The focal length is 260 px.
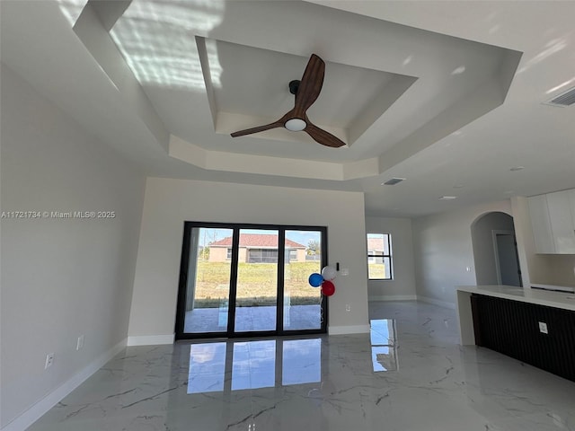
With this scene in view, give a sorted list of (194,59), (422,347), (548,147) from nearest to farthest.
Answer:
(194,59)
(548,147)
(422,347)

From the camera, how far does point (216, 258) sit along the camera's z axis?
4.64 meters

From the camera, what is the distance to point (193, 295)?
4.49 metres

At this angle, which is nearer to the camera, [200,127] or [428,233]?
[200,127]

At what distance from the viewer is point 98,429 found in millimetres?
2133

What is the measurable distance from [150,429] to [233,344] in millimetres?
2077

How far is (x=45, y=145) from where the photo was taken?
87.7 inches

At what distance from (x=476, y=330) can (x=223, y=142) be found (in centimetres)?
485

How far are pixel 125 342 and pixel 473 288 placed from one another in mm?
5471

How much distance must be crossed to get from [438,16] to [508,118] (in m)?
1.58

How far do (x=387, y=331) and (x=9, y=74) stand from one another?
5904 millimetres

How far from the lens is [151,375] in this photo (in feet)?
10.0

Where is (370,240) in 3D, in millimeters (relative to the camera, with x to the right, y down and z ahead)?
(2735, 813, 8625)

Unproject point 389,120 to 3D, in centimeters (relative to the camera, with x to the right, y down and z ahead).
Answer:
(119, -111, 306)

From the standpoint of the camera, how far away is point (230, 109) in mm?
3303

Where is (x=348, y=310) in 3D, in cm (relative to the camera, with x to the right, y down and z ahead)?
(113, 176, 488)

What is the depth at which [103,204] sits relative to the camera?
10.5 feet

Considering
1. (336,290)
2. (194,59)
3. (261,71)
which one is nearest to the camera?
(194,59)

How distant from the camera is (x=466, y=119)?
8.57ft

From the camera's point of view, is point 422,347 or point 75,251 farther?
point 422,347

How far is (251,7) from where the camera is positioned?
68.6 inches

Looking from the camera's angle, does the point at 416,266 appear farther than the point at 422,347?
Yes

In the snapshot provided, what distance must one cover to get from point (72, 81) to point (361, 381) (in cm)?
394
